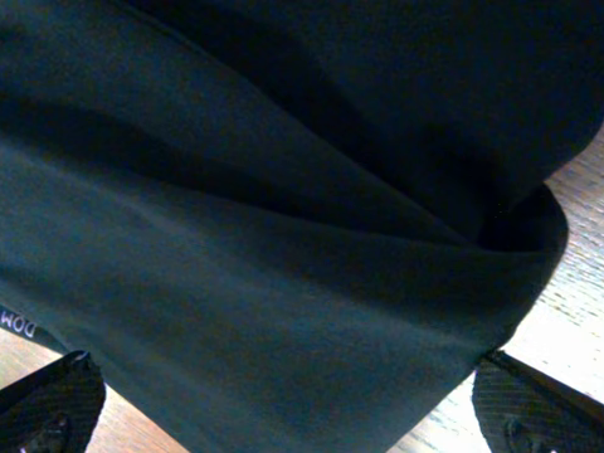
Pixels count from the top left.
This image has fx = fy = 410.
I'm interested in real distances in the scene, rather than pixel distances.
The distance from the spot at <346, 305> to the spot at <296, 257> is 2cm.
The distance from the spot at <398, 409> to the spot at <363, 282> is 5cm.
The distance from the spot at <324, 144> to the spot at <67, 130> is 8cm.
